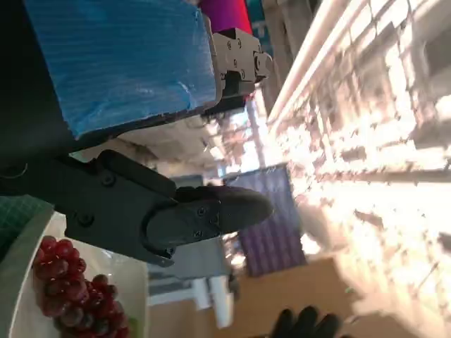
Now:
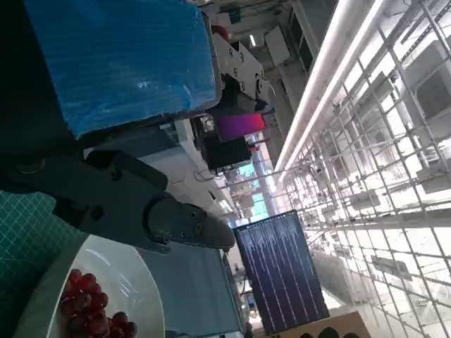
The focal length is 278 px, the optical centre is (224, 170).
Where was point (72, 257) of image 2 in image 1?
[42, 228]
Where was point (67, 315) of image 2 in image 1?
[44, 280]
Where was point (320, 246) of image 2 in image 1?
[305, 196]
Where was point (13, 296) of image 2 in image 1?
out of view
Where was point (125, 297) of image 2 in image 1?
[107, 258]
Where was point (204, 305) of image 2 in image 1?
[190, 251]
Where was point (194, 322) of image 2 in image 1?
[181, 265]
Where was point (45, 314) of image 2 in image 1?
[13, 289]
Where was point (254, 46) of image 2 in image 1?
out of view
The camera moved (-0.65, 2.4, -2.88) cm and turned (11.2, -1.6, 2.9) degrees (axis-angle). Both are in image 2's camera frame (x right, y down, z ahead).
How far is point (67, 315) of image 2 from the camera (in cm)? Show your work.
Same point in image 1: (44, 280)
Lens distortion: small
With the camera's turn undone = (44, 280) rotated by (-11.2, 1.6, -2.9) degrees = (44, 356)
Shift in y = 356 - 315 = 41 px
Pixels from centre = 356 - 170 = 186 px
Depth = (focal length × move down - pixels from centre × move ahead) / shift = (278 × 2.4 - 186 × (-2.88)) / 41 = (667.2 - (-535.68)) / 41 = 1202.88 / 41 = 29.3 cm
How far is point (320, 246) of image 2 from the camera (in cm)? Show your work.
Same point in image 1: (305, 196)
Lens distortion: small
With the camera's turn undone = (305, 196) rotated by (-11.2, 1.6, -2.9) degrees = (319, 248)
Shift in y = 248 - 246 = 2 px, too small to triangulate
Estimated depth ≈ 548.4 cm
